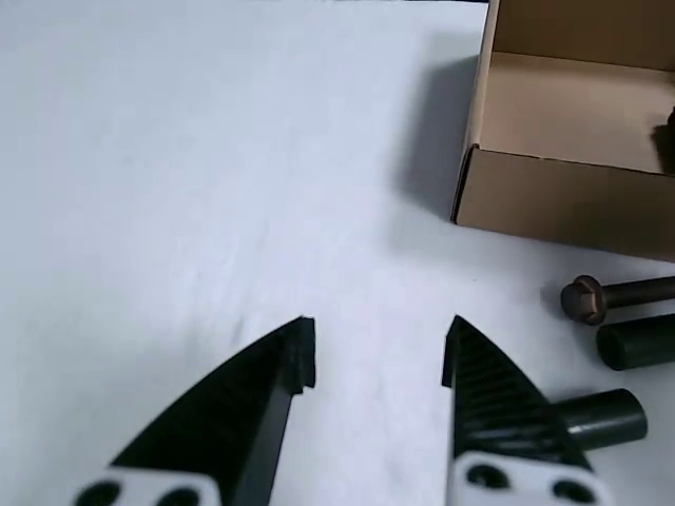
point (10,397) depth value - 19.6 centimetres
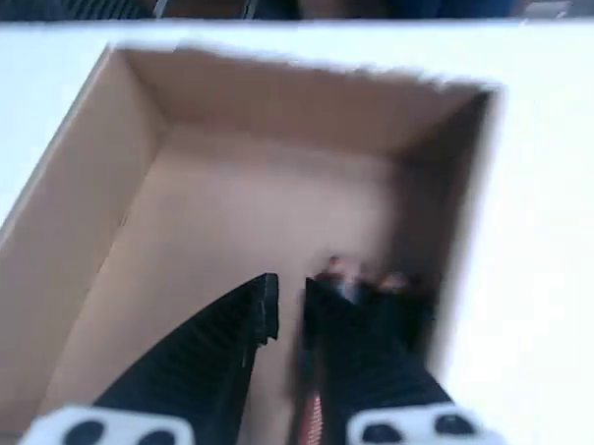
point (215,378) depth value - 9.3 centimetres
